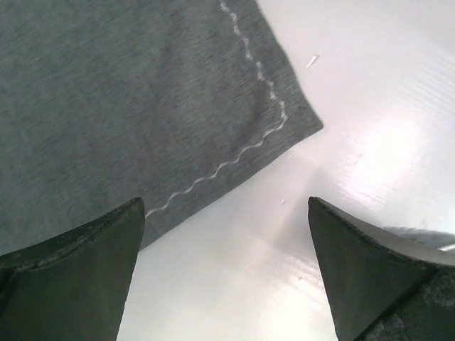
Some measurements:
- Along the gripper's pointing direction, how far is the fingertip plane from the dark grey cloth at pixel (129, 97)? Tell me briefly.
- Roughly 0.105 meters ahead of the tips.
- Relative to the gripper, is the dark grey cloth at pixel (129, 97) on the left?
- yes
